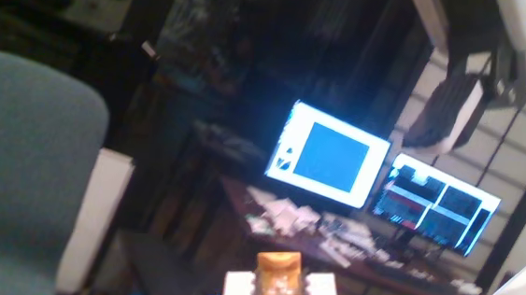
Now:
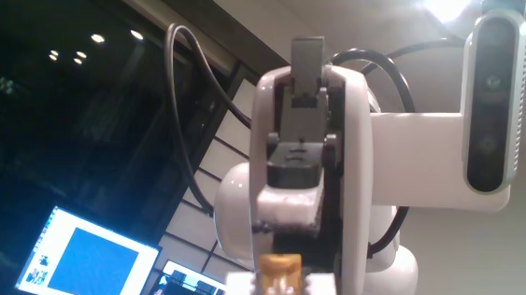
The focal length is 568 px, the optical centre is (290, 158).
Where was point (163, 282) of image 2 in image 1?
[392, 175]
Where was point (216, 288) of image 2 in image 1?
[445, 185]
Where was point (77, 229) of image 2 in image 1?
[315, 123]
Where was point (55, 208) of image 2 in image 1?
[295, 103]
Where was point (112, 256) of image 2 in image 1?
[346, 148]
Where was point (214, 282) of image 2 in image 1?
[444, 178]
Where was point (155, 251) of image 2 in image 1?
[386, 145]
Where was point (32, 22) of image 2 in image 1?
out of view
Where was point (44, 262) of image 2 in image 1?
[289, 152]
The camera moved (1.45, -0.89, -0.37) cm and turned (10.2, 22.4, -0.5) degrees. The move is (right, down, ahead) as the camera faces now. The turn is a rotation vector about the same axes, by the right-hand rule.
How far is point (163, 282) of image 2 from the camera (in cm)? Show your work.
Same point in image 1: (392, 175)
Lens distortion: small
Without the rotation = (392, 175) rotated by (-10.2, -22.4, 0.5) degrees = (166, 280)
Shift in x = 166 − 163 = 3 px, too small to triangulate
Depth ≈ 242.6 cm
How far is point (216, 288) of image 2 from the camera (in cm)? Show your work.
Same point in image 1: (445, 185)
Lens distortion: small
Without the rotation = (445, 185) rotated by (-10.2, -22.4, 0.5) degrees = (219, 288)
Shift in x = 219 − 216 = 3 px, too small to triangulate
Depth ≈ 258.5 cm
